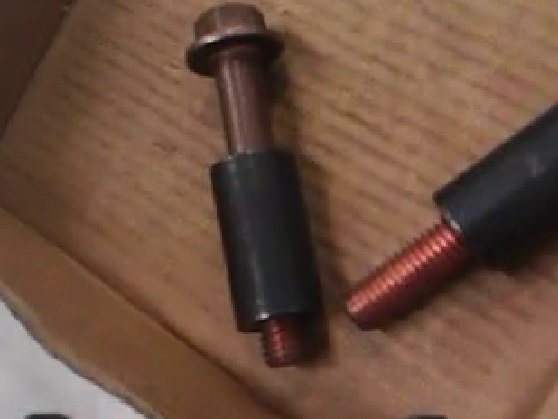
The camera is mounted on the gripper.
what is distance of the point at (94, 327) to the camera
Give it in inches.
6.7 in
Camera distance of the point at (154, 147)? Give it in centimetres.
20.4 cm
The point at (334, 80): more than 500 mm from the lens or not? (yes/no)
No
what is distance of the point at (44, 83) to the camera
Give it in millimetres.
218 mm
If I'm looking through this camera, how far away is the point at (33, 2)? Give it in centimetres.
20.9 cm
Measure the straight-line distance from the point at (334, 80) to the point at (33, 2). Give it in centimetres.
7.5 cm
